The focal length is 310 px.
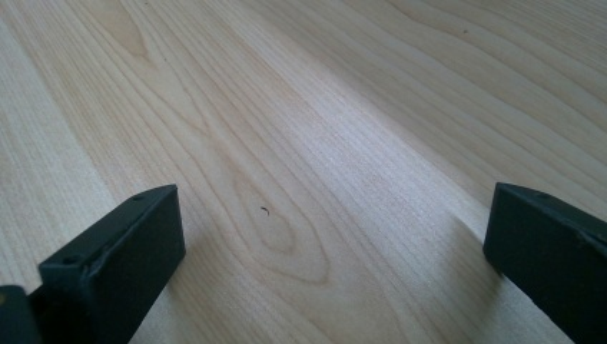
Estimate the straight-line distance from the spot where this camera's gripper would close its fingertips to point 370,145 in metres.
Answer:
0.033

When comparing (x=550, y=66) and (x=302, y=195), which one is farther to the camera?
(x=550, y=66)

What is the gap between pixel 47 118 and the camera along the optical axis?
0.287 ft

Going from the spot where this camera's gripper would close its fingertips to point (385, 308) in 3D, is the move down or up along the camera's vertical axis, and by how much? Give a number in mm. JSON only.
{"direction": "down", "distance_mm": 23}

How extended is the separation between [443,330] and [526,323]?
1.8cm

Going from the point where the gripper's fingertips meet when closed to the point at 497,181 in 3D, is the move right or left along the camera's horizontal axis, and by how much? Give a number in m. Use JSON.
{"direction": "right", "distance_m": 0.041}

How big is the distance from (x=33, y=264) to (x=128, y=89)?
0.051 metres

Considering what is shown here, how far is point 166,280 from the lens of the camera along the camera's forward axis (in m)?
0.058

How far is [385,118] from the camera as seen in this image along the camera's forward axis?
0.290 feet

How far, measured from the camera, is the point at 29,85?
9.3 cm

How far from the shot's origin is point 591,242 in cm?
4.7

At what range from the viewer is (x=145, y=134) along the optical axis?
85 mm

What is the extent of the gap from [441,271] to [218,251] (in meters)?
0.051

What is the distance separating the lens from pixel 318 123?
87 mm

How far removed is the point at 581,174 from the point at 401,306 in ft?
0.201

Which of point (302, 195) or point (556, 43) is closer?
point (302, 195)

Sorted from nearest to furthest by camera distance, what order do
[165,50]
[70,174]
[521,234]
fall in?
[521,234], [70,174], [165,50]

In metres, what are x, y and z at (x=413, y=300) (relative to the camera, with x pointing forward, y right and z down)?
(0.067, 0.024, 0.028)

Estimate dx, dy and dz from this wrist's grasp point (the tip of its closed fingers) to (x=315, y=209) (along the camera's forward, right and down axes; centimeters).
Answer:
(-3.6, -0.6, 0.3)

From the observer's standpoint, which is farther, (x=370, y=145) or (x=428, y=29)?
(x=428, y=29)

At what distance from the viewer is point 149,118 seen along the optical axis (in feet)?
0.288

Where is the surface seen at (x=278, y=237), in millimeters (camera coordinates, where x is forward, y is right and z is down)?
(73, -6, 15)

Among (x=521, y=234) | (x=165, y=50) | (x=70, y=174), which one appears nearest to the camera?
(x=521, y=234)

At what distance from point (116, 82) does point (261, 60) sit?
0.044 m

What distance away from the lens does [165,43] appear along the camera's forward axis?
0.101 meters

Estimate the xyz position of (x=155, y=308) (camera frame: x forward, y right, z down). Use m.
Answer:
(0.066, -0.031, 0.029)

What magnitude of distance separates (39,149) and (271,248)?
69mm
